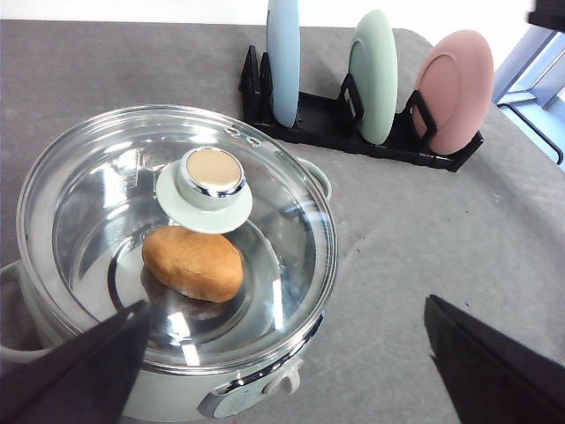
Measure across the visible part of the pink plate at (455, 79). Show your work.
True size: about 18.7 cm
Edge pixels: (454, 33), (454, 152)
Size in the image = 152 - 33 = 119 px
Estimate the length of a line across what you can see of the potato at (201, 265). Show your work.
True size: about 9.0 cm
Edge pixels: (142, 253), (243, 274)
Size in the image = sqrt((243 - 142)^2 + (274 - 253)^2) = 103 px
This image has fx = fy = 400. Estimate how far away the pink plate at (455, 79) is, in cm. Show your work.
Depth = focal length * true size / size in the image = 400 * 18.7 / 119 = 62.9 cm
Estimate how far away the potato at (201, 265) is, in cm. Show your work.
Depth = focal length * true size / size in the image = 400 * 9.0 / 103 = 35.0 cm
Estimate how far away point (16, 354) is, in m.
0.241
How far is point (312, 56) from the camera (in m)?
0.844
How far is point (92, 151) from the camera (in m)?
0.333
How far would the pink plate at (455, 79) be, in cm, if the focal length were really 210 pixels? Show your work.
Depth = focal length * true size / size in the image = 210 * 18.7 / 119 = 33.0 cm
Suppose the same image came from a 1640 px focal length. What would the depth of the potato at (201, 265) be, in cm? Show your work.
Depth = focal length * true size / size in the image = 1640 * 9.0 / 103 = 143.3 cm
